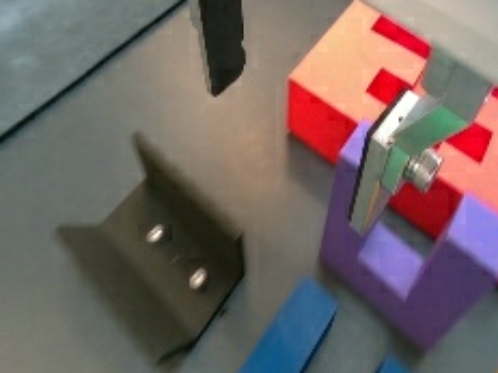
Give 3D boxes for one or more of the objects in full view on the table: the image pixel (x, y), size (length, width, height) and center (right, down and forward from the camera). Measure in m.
- black metal bracket: [167, 259], [0.119, 0.084, 0.049], [-0.075, 0.041, 0.265] m

